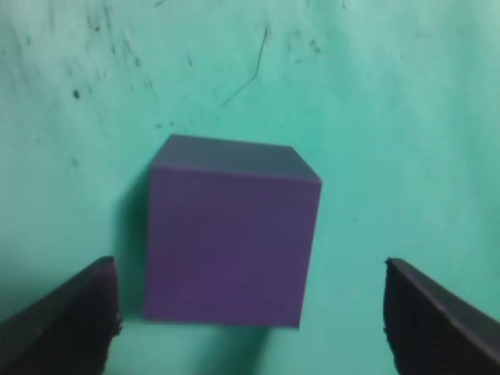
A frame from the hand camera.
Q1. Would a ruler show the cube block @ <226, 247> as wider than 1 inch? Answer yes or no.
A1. Yes

